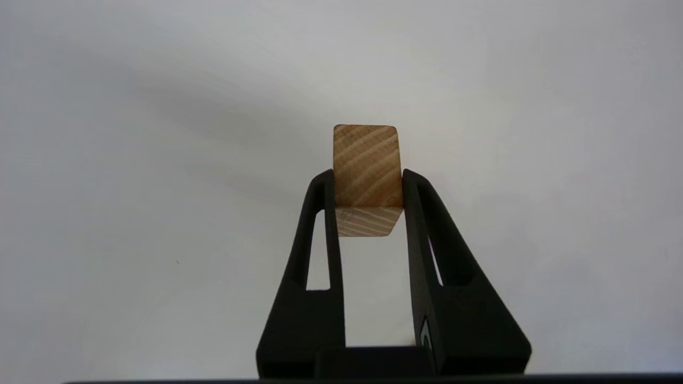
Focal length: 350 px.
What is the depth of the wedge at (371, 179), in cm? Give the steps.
True size ≈ 2.4 cm
Edges: (334, 181), (401, 179)
Size in the image = √((401 − 334)² + (181 − 179)²) = 67 px
Depth = focal length × true size ÷ size in the image = 350 × 2.4 ÷ 67 = 12.5 cm
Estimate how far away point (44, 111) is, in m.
0.24
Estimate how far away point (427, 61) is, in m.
0.27
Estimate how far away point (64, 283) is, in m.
0.28
